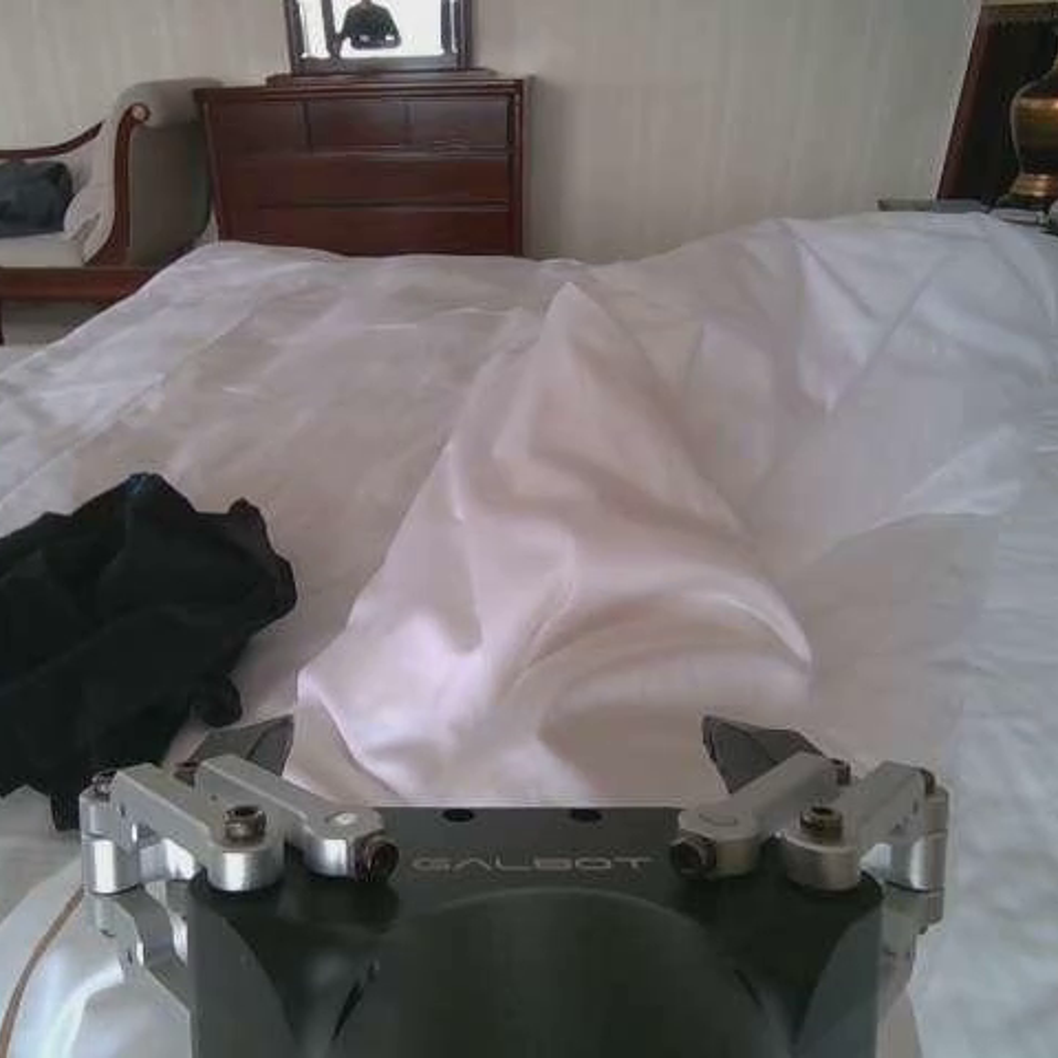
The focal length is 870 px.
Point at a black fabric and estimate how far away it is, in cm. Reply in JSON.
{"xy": [16, 199], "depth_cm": 319.1}
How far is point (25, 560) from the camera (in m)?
0.651
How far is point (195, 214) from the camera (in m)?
3.440
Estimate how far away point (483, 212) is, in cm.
307.4
